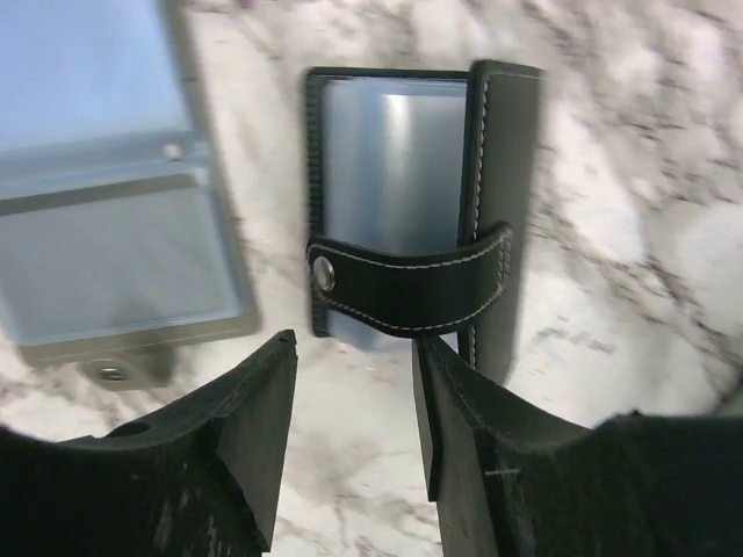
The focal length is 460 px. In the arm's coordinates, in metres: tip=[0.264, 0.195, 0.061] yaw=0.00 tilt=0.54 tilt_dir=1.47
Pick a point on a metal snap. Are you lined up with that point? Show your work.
Metal snap: pixel (323, 272)
Going straight down, the gripper lands at: (355, 291)
Error right in the picture ≈ -0.009 m
Error up in the picture ≈ 0.028 m
Picture right, in the arm's axes = (cos(yaw), sin(yaw)) = (cos(0.00), sin(0.00)) = (1.000, 0.000)
Picture up, in the arm's axes = (-sin(yaw), cos(yaw)) = (0.000, 1.000)
Move = error right × picture right + error up × picture up = -0.009 × (1.000, 0.000) + 0.028 × (0.000, 1.000) = (-0.009, 0.028) m
Target = tip + move = (0.264, 0.195) + (-0.009, 0.028) = (0.255, 0.223) m
Length of the move = √((-0.009)² + 0.028²) = 0.029 m
Lined up (within 0.02 m)? 0.029 ≥ 0.02, so no
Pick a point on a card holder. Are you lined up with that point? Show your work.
Card holder: pixel (422, 156)
Going straight down, the gripper lands at: (355, 291)
Error right in the picture ≈ 0.023 m
Error up in the picture ≈ 0.057 m
Picture right, in the arm's axes = (cos(yaw), sin(yaw)) = (cos(0.00), sin(0.00)) = (1.000, 0.000)
Picture up, in the arm's axes = (-sin(yaw), cos(yaw)) = (0.000, 1.000)
Move = error right × picture right + error up × picture up = 0.023 × (1.000, 0.000) + 0.057 × (0.000, 1.000) = (0.023, 0.057) m
Target = tip + move = (0.264, 0.195) + (0.023, 0.057) = (0.287, 0.252) m
Length of the move = √(0.023² + 0.057²) = 0.061 m
Lined up (within 0.02 m)? 0.061 ≥ 0.02, so no
